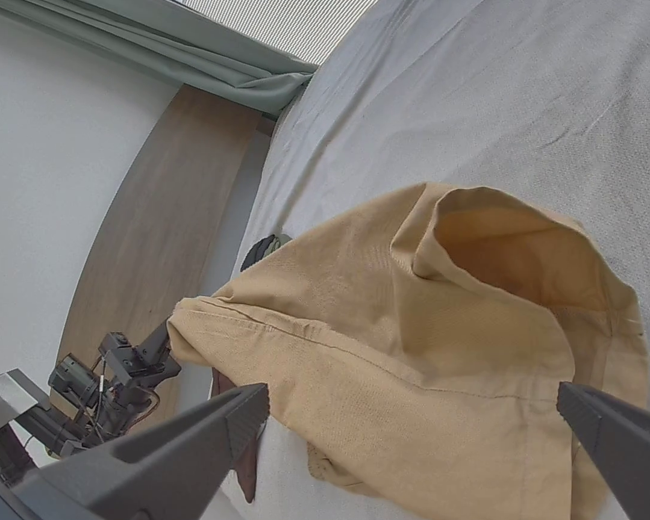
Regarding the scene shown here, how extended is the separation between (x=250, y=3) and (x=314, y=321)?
1275 millimetres

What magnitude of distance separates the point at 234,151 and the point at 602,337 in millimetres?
1400

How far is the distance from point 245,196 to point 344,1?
0.858 meters

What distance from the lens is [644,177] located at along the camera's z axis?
4.54 inches

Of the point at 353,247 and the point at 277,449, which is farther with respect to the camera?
the point at 277,449

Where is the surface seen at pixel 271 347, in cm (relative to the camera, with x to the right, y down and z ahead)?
(-5.3, 8.5, 30.9)

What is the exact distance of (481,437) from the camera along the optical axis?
0.427ft

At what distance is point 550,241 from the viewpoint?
120mm

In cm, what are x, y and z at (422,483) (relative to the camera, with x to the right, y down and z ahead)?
(4.5, 12.3, 14.5)

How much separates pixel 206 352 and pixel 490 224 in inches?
12.04

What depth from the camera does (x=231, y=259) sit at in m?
1.192

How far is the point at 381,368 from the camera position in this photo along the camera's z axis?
0.657 feet

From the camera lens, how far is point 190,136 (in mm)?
1234

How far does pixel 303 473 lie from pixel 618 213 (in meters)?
0.447

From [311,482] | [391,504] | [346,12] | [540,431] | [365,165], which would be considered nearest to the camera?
[540,431]

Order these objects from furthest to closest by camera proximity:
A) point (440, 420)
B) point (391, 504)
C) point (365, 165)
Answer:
point (365, 165)
point (391, 504)
point (440, 420)

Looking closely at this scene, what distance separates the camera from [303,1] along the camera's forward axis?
973 mm

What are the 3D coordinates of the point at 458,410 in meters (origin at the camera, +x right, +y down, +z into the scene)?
(0.066, 0.081, 0.146)

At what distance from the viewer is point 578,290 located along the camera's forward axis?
0.120m

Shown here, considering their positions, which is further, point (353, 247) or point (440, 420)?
point (353, 247)

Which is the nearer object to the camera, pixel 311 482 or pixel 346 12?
pixel 311 482

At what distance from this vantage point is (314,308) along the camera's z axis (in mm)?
320

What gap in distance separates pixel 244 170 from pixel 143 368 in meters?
1.089
